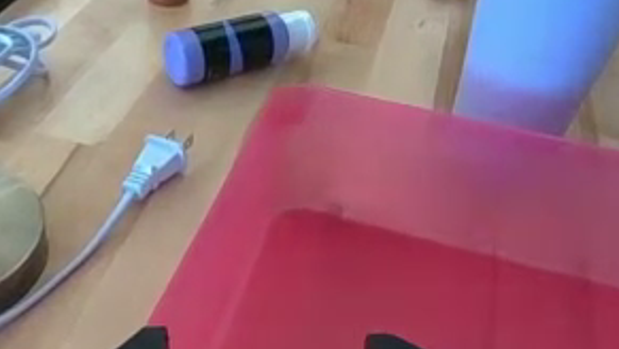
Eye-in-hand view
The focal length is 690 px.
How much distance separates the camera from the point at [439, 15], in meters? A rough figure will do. Its depth is about 0.56 meters.
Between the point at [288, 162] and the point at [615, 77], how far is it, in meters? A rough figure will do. That's roughly 0.28 meters.
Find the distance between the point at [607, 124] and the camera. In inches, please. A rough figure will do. Somewhere near 18 inches.
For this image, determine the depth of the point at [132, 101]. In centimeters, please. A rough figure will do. Roughly 42 centimeters.
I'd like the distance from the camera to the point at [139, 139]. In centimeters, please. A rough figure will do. Roughly 39 centimeters.
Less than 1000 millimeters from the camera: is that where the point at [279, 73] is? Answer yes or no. yes
